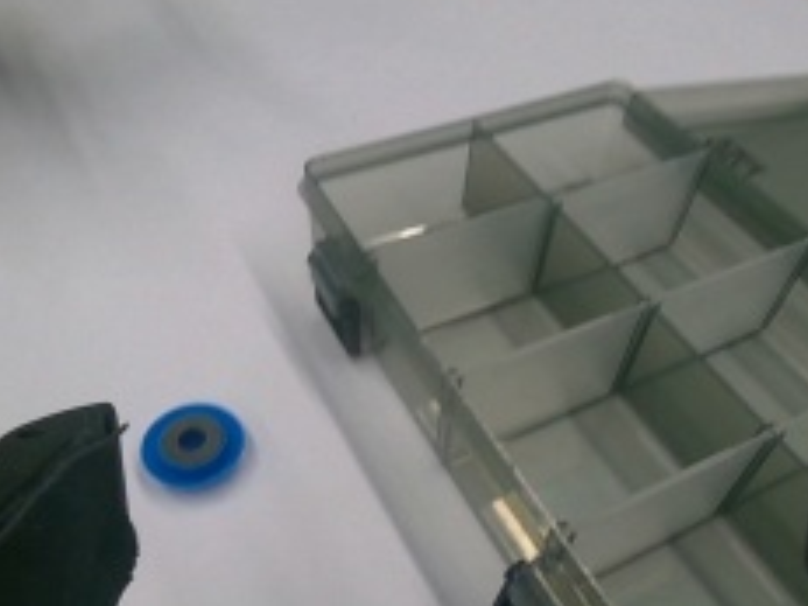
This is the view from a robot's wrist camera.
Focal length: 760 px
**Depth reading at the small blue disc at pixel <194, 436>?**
roughly 0.220m

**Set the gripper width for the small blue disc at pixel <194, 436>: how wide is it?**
roughly 0.029m

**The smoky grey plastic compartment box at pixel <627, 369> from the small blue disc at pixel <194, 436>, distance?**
roughly 0.130m

